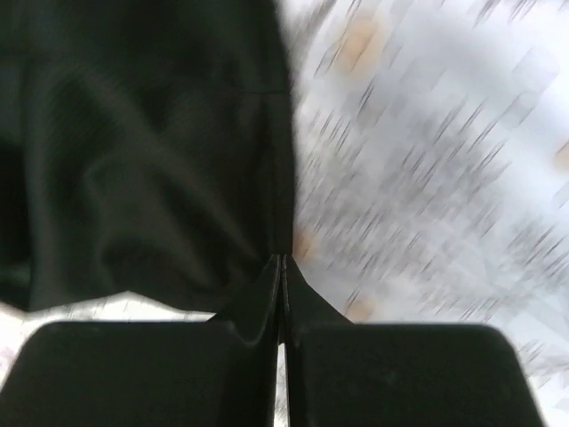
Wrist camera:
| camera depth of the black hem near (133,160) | 15.4 centimetres |
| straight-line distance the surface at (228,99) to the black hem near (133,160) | 5.4 centimetres |
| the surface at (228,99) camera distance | 13.2 centimetres |
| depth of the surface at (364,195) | 13.4 centimetres |
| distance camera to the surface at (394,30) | 11.0 centimetres |
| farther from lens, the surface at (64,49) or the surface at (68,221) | the surface at (68,221) |
